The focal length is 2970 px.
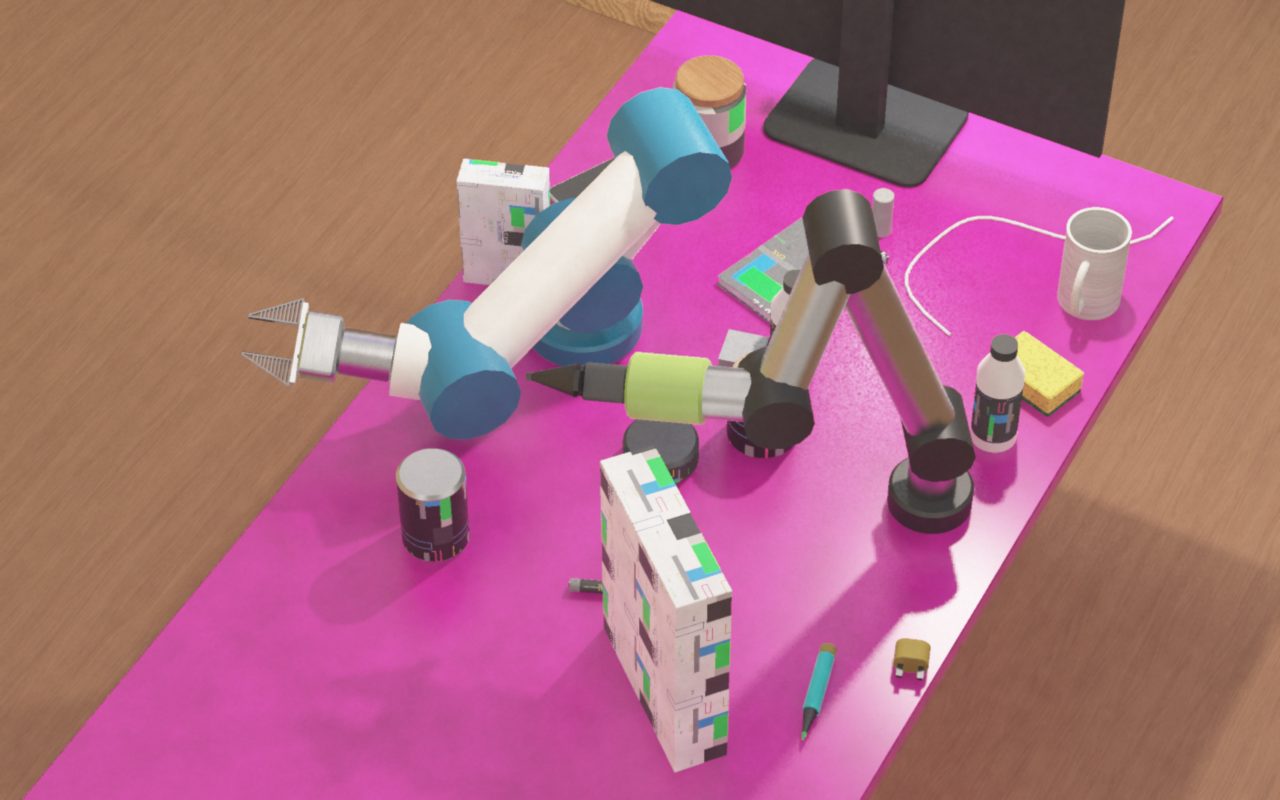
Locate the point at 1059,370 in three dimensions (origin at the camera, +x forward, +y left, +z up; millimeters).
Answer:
(3362, -475, 33)

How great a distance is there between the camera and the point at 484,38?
15.967 ft

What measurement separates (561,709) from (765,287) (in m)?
0.642

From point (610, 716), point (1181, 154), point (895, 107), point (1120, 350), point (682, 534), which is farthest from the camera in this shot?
point (1181, 154)

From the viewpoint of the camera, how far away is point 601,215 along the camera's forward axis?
3256 millimetres

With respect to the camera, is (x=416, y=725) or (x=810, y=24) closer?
(x=416, y=725)

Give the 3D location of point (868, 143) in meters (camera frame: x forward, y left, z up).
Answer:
(3.652, -0.281, 0.315)

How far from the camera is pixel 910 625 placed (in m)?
3.159

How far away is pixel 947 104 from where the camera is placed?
359.5cm

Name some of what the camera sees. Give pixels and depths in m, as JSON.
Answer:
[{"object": "bottle", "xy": [998, 396], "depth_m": 3.256}, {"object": "plug", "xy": [911, 657], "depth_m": 3.098}]

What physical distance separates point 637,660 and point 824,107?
3.063 feet

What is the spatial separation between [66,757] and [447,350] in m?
0.591

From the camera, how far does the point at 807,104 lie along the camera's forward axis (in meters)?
3.700

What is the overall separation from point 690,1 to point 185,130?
1293 mm

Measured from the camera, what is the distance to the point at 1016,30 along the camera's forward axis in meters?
3.460

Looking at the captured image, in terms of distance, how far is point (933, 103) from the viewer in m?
3.700

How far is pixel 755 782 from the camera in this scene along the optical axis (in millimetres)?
3024

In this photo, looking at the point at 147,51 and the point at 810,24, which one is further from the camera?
the point at 147,51
